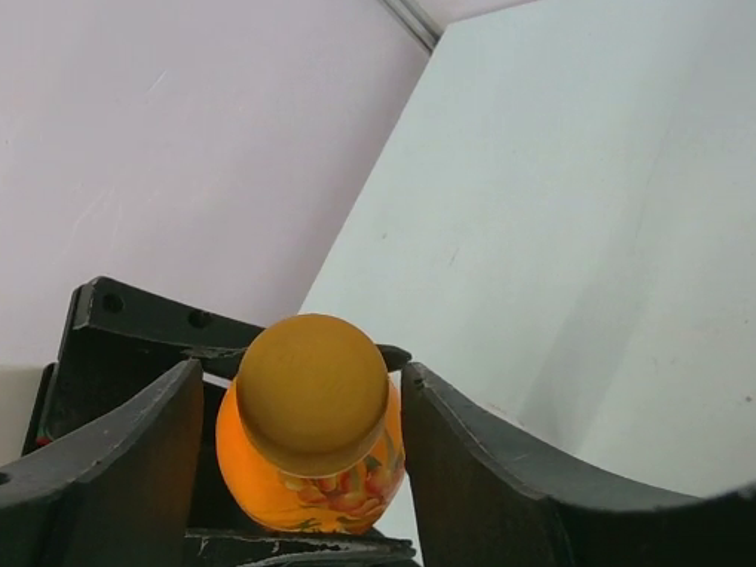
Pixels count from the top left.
**Question:** How far would the fingers have to move in a straight line to touch the small orange bottle? [cm] Digits only.
**Answer:** 1.9

**Question:** In the left-right direction, how far is the orange-brown cap from the fingers? [cm]
**Answer:** right by 0.3

